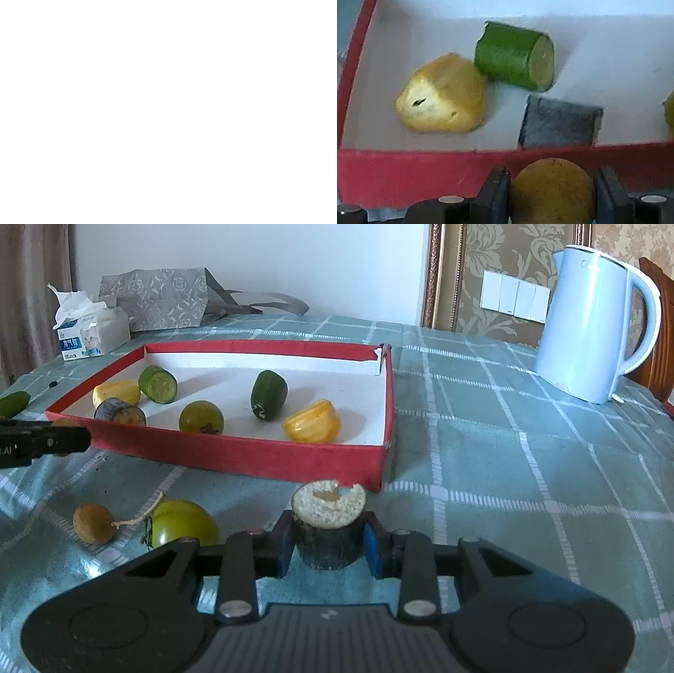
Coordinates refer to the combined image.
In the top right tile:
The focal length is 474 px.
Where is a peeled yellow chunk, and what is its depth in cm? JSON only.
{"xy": [441, 94], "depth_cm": 21.3}
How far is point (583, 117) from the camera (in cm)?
19.7
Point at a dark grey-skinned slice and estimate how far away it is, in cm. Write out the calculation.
Pixel: (562, 121)
Opposite edges: (523, 120), (598, 133)
Size in pixels = sqrt((598 - 523)^2 + (133 - 120)^2) = 76 px
True size ≈ 3.1 cm
Distance from the camera = focal length * true size / size in pixels = 474 * 3.1 / 76 = 19.3 cm
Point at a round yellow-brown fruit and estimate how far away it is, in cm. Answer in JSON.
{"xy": [552, 203], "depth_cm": 13.2}
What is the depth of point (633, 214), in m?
0.103
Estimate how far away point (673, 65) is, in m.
0.311
